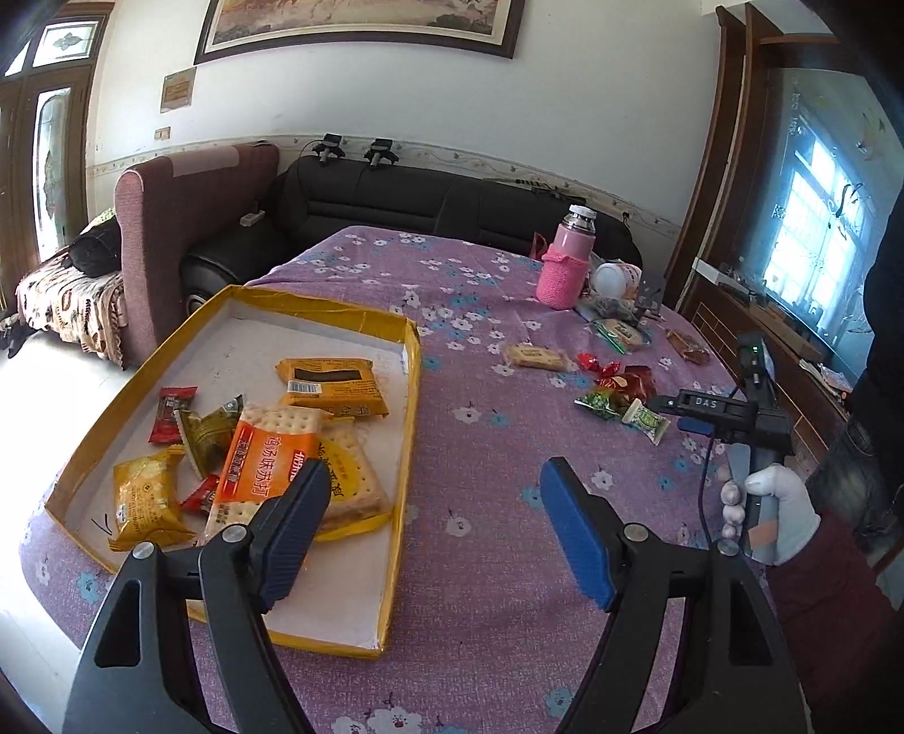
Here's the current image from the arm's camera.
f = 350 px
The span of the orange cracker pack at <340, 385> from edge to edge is 7.7 cm.
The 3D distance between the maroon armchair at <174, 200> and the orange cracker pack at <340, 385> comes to 125.8 cm.
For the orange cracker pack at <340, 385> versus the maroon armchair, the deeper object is the maroon armchair.
